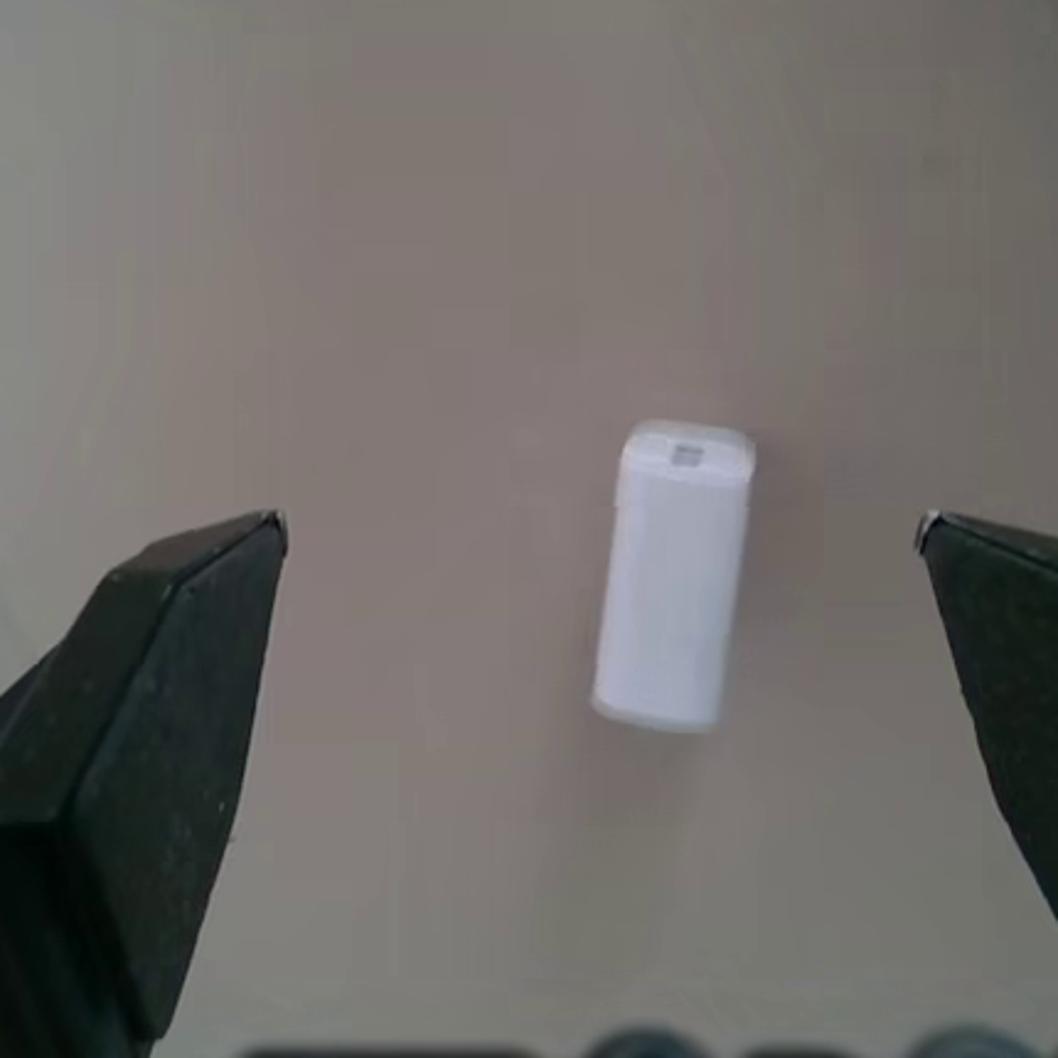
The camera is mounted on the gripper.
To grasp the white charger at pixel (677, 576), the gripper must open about 2.1 centimetres.
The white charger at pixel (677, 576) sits 15.8 centimetres from the camera.
